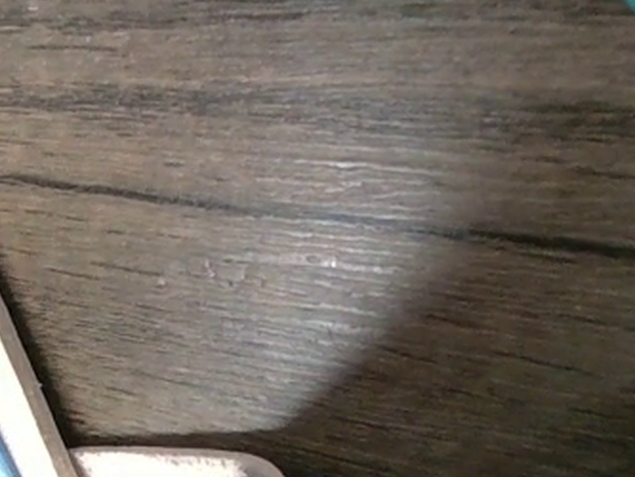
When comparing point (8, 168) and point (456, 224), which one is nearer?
point (456, 224)

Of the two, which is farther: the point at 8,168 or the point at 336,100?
the point at 8,168

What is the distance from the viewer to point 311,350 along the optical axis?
0.281 ft

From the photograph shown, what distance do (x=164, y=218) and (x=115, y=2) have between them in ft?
0.080

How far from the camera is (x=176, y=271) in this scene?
3.51 inches

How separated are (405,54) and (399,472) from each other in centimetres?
4.9

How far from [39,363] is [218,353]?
3.3cm

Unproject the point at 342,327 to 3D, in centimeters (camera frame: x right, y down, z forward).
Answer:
(0.3, 1.0, 8.3)

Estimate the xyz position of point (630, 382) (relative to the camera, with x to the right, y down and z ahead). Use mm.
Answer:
(30, 14, 72)

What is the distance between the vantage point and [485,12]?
64 mm

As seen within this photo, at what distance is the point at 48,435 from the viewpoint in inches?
4.17

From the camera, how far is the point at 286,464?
95mm

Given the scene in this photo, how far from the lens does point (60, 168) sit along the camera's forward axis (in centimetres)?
9.0

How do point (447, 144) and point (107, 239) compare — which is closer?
point (447, 144)

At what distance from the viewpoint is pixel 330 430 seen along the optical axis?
89 millimetres

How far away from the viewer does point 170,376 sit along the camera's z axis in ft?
0.318

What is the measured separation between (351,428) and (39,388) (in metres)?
0.048

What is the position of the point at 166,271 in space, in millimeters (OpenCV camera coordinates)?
(-18, 4, 90)

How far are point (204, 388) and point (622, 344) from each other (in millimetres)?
51

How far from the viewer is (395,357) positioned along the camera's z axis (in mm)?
81
